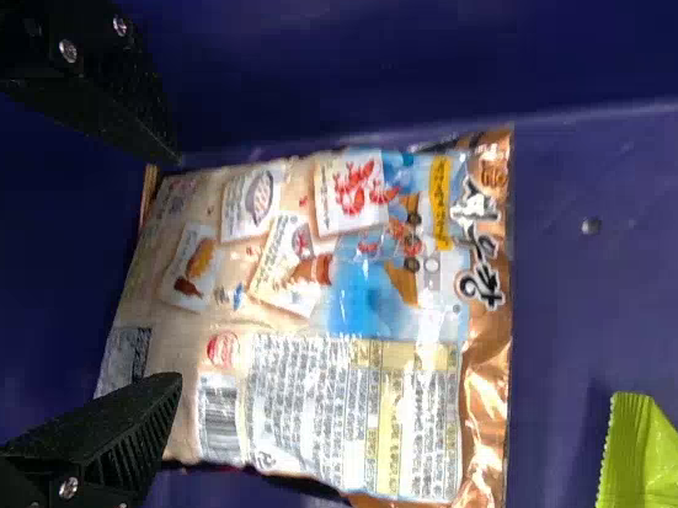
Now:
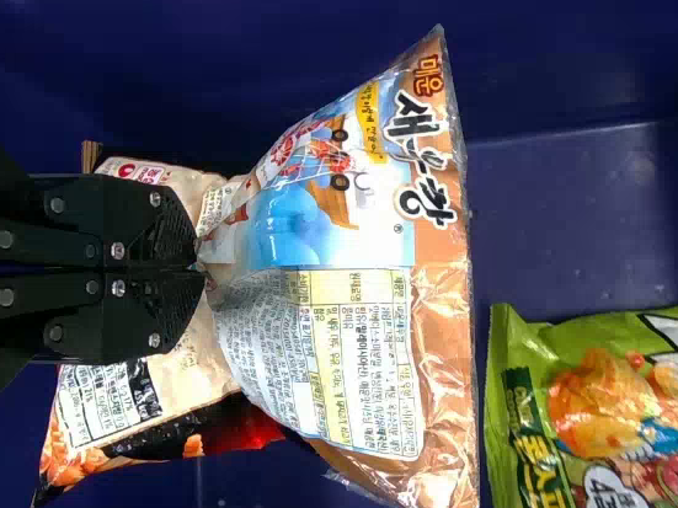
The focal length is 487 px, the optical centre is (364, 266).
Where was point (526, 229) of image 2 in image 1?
[645, 304]
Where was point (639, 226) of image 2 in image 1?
out of view
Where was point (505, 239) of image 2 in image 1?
[614, 314]
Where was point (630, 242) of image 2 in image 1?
out of view
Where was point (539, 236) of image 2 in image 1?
[664, 316]
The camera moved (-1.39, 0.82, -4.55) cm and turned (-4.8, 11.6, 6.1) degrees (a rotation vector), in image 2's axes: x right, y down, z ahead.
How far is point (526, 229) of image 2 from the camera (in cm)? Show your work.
Same point in image 1: (645, 304)
Lens distortion: small
With the camera's turn undone = (645, 304) rotated by (4.8, -11.6, -6.1) degrees = (526, 239)
Disparity in y = 239 - 229 = 10 px
Pixels from centre = 239 - 266 = -27 px
Depth = (focal length * move down - pixels from centre * move ahead) / disparity = (487 * 0.82 - (-27) * (-4.55)) / 10 = (399.34 - 122.85) / 10 = 276.49 / 10 = 27.6 cm
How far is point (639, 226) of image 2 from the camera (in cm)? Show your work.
Same point in image 1: out of view, so can't triangulate
Estimated depth ~ 25.6 cm
